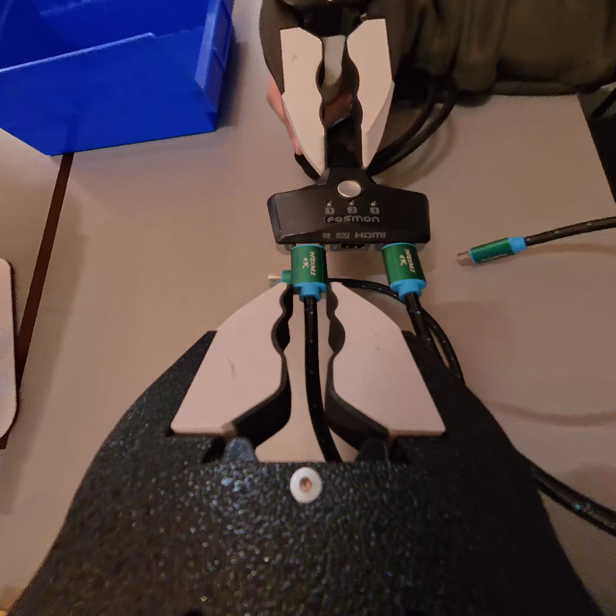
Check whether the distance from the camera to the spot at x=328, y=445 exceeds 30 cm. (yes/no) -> no
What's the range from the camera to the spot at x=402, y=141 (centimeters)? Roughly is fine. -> The spot at x=402, y=141 is at a depth of 21 cm.
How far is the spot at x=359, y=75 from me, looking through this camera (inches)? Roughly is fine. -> Seen from the camera, the spot at x=359, y=75 lies at a depth of 7 in.
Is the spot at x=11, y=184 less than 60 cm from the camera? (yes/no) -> yes
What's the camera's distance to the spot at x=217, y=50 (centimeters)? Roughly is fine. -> The camera sees the spot at x=217, y=50 at a depth of 29 cm.
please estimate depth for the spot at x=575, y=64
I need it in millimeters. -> The estimated depth of the spot at x=575, y=64 from the camera is 220 mm.
